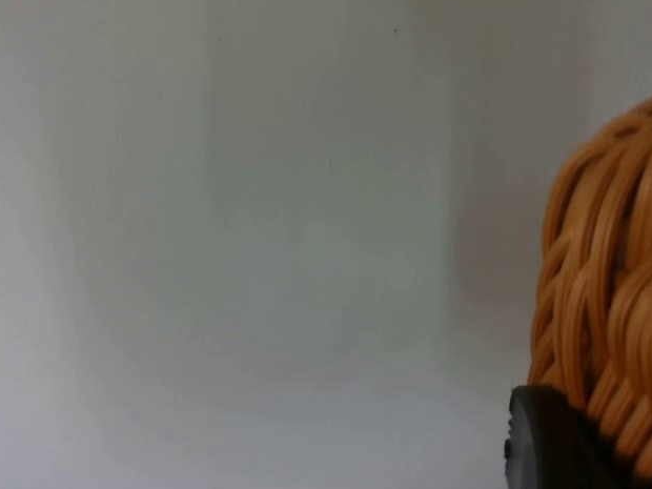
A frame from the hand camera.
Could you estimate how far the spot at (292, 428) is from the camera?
24.8 centimeters

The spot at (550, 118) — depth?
25.4 centimeters

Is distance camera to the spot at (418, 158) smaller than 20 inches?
Yes

